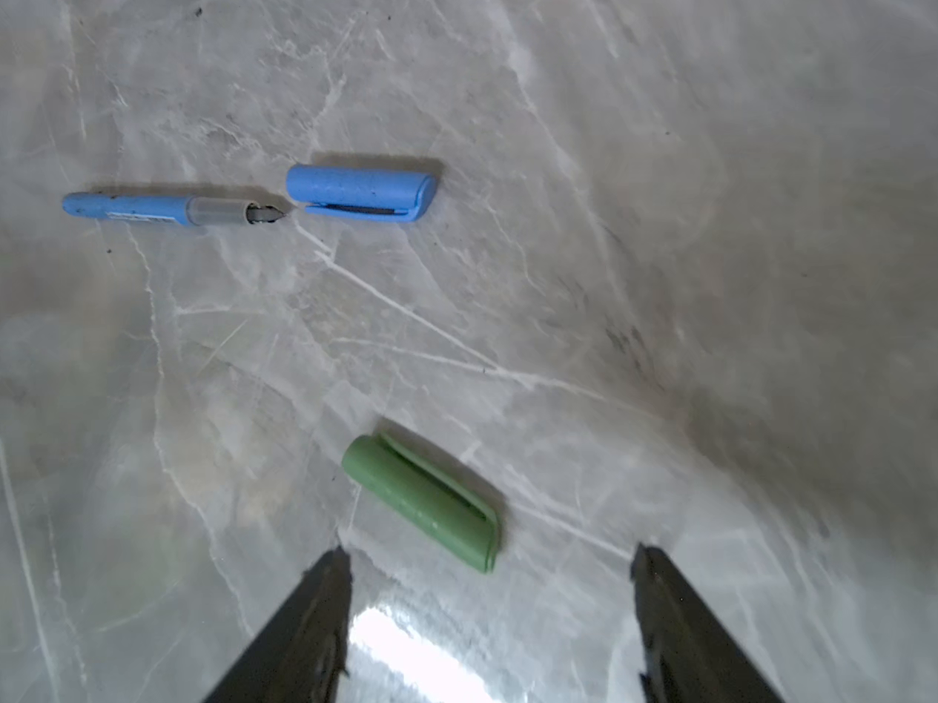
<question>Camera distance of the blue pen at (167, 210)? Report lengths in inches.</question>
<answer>around 8.2 in</answer>
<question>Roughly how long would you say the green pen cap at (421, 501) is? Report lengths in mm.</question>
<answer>around 57 mm</answer>
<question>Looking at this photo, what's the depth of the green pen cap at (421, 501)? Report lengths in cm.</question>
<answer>around 15.9 cm</answer>
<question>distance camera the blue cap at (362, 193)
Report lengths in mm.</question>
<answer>around 179 mm</answer>
